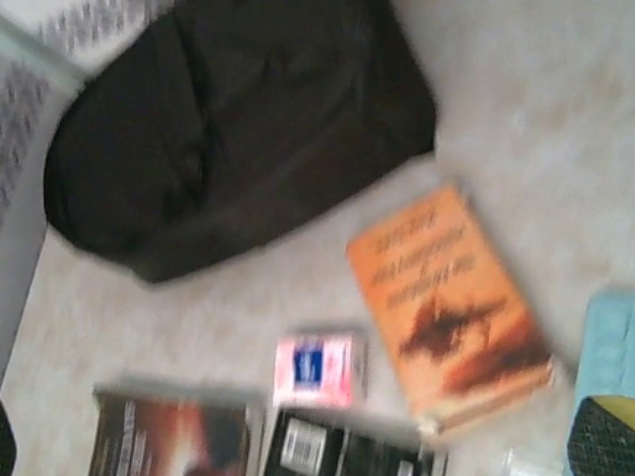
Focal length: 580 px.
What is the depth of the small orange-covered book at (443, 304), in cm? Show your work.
True span: about 16.9 cm
Endpoints: (400, 212), (494, 411)
Span in the image = sqrt((494 - 400)^2 + (411 - 212)^2) = 220 px
Depth = focal length * true span / span in the image = 580 * 16.9 / 220 = 44.6 cm
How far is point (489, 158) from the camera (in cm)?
47.5
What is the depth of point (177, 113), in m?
0.562
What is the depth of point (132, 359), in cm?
63.3
